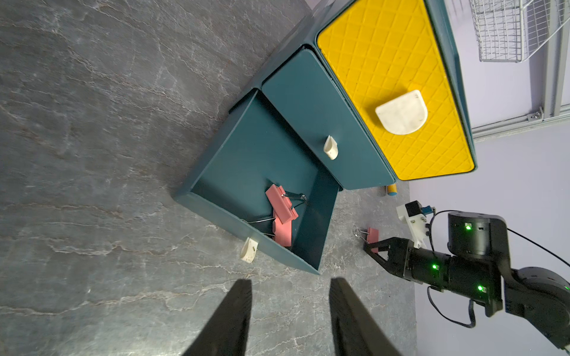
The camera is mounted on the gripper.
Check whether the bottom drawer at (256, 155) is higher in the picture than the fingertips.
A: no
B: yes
B: yes

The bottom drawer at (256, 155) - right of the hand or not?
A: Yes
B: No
B: No

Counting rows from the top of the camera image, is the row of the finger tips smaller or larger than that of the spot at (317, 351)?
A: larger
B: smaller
B: smaller

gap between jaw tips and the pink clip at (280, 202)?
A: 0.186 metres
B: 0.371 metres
A: 0.186 metres

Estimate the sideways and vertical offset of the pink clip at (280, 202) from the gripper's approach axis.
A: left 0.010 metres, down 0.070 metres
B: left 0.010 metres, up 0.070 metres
A: left 0.010 metres, down 0.070 metres

